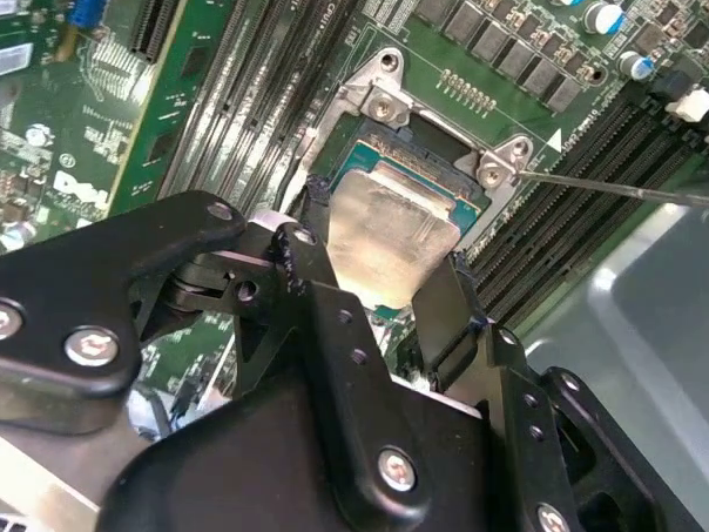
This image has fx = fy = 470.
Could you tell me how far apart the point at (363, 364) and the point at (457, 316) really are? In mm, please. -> 60
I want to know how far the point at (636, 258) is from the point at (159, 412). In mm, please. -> 217
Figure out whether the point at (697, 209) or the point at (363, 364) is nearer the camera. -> point at (363, 364)
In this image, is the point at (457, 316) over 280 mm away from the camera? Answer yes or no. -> No
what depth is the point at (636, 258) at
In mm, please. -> 184
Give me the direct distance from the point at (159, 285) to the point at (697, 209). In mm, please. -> 185
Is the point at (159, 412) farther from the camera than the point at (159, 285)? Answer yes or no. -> Yes
